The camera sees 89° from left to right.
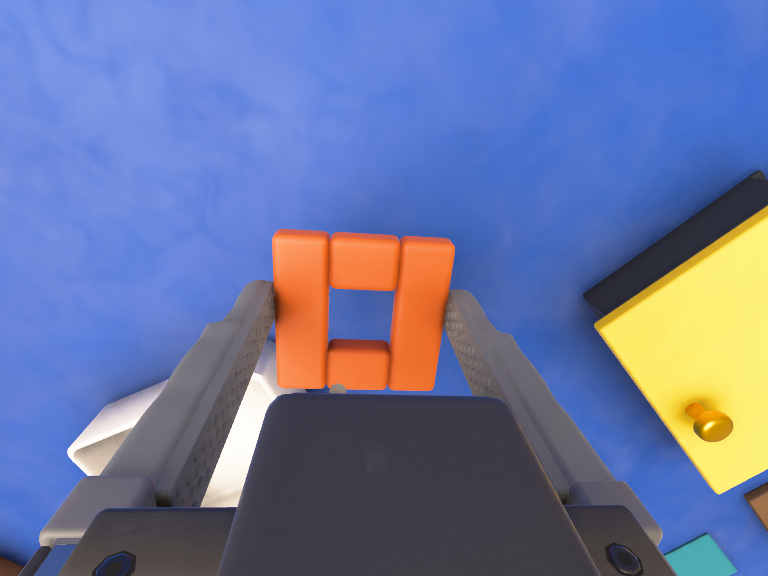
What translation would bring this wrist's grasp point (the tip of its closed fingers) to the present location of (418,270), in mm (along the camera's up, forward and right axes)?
(13, -12, 23)

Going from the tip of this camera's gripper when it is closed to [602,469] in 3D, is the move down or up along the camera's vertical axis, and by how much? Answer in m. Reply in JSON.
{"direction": "down", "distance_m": 0.032}

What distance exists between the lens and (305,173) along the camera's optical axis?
0.213m

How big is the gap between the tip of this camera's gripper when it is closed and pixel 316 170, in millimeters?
87

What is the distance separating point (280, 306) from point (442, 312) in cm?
6.7

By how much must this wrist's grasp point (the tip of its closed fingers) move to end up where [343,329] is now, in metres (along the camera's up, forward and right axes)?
(-0.021, 0.085, -0.017)

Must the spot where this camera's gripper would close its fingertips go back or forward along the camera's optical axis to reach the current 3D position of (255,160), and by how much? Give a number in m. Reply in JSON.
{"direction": "forward", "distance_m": 0.040}

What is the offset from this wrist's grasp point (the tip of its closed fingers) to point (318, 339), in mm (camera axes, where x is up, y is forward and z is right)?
(-15, -2, -18)

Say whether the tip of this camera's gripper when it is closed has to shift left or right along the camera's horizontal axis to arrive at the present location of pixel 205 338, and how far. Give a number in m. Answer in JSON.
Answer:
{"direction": "left", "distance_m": 0.044}

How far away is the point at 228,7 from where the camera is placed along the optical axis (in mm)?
181

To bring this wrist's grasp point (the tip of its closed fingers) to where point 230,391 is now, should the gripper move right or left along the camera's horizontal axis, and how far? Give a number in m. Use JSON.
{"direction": "left", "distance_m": 0.032}

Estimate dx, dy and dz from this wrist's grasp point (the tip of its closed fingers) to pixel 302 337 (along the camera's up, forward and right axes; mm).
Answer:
(-15, -3, -25)

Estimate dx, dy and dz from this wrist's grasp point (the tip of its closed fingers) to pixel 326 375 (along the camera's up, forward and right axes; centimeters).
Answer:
(-3.3, 0.8, -1.6)

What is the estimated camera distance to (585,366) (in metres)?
0.278

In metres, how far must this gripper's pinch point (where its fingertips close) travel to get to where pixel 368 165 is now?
0.086

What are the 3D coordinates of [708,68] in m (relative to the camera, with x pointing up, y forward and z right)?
(0.115, 0.205, 0.171)

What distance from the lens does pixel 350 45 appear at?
19.1cm

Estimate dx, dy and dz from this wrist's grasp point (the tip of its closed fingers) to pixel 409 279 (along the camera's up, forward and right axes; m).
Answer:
(0.010, -0.011, 0.020)

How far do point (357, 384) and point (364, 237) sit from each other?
0.068 m

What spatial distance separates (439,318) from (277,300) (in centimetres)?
6.7
